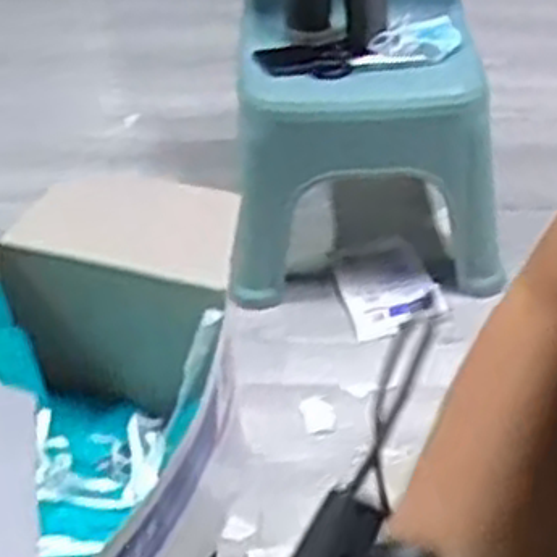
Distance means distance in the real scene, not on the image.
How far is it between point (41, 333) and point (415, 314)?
0.77 m

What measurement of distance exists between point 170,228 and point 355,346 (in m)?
0.78

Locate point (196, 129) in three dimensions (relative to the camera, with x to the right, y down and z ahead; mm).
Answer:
(-161, -292, 2090)

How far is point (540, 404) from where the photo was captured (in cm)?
37.5

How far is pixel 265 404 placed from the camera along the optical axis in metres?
1.46

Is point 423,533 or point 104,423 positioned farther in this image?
point 104,423

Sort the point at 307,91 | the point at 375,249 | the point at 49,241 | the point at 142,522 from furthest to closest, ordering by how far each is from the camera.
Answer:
the point at 375,249 → the point at 307,91 → the point at 49,241 → the point at 142,522

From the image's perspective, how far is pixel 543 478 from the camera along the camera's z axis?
14.65 inches

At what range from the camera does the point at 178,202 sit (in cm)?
82.0

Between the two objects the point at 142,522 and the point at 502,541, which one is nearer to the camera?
the point at 502,541

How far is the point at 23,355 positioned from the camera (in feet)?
2.67

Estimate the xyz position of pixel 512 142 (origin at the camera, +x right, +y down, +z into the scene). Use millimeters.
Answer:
(430, -248, 1917)

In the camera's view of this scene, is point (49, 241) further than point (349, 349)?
No

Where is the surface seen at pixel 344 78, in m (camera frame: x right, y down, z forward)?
(0.094, -0.284, 1.493)

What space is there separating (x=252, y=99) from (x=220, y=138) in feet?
1.99

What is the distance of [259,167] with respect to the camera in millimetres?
1479

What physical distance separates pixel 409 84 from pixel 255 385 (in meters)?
0.48

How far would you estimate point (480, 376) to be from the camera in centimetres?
39.6

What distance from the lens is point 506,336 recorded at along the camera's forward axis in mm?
397

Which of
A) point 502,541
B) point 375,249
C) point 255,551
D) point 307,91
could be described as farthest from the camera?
point 375,249

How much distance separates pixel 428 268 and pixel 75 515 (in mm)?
1043

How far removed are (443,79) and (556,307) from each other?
1.16 metres

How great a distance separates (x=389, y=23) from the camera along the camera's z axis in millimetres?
1600
